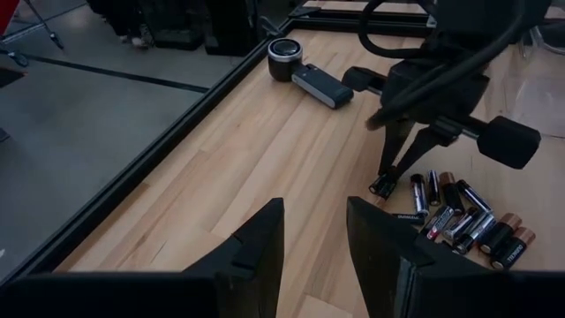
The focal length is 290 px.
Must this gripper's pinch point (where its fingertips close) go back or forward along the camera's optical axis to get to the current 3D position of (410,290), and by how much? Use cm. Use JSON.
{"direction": "back", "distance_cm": 5.0}

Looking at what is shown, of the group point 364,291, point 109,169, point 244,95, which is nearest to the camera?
point 364,291

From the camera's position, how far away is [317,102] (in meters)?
0.445

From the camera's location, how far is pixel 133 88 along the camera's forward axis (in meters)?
2.253

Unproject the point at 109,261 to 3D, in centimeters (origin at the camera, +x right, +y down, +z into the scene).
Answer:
(-18.1, 10.3, 29.4)

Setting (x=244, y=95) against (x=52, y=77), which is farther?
(x=52, y=77)

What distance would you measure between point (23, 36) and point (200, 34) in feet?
7.109

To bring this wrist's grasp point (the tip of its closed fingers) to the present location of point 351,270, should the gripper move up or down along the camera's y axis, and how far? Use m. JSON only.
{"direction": "down", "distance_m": 0.080}

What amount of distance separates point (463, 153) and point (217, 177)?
30.2cm

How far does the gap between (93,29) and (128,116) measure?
2.198 meters

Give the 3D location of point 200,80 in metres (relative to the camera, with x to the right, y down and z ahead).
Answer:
(-0.649, -0.625, 2.214)

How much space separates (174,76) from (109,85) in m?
0.552

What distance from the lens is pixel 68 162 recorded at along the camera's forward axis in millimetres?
1705

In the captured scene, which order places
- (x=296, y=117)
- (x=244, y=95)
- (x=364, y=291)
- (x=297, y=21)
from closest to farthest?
(x=364, y=291) → (x=296, y=117) → (x=244, y=95) → (x=297, y=21)

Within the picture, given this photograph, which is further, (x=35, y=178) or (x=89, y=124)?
(x=89, y=124)

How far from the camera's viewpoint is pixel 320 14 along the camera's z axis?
657mm

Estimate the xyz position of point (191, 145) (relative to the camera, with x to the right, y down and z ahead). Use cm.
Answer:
(-13.4, -2.3, 40.9)

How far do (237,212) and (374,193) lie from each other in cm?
15.2

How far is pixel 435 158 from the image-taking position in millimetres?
339

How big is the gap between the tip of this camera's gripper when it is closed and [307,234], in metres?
0.189

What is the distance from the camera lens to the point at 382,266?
0.073m

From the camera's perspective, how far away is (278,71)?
0.481 m

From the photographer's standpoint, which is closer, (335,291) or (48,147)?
(335,291)

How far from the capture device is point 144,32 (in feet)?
9.808

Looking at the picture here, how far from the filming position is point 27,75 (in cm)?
265.6

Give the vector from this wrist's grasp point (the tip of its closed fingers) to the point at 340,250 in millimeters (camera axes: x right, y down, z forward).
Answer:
(44, 66, 165)

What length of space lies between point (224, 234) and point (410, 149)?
21.0 centimetres
